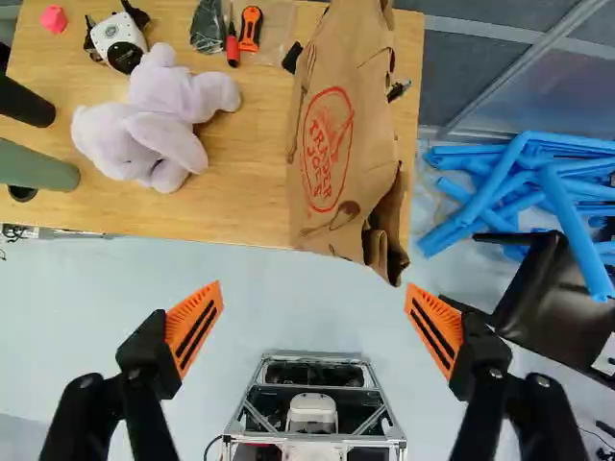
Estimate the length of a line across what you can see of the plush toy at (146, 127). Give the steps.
Physical size ≈ 24.2 cm
Endpoints: (118, 179), (179, 67)
Size in pixels = √((179 - 118)² + (179 - 67)²) = 128 px
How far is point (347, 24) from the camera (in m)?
0.27
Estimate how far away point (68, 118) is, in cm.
53.0
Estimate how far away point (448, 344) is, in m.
0.12
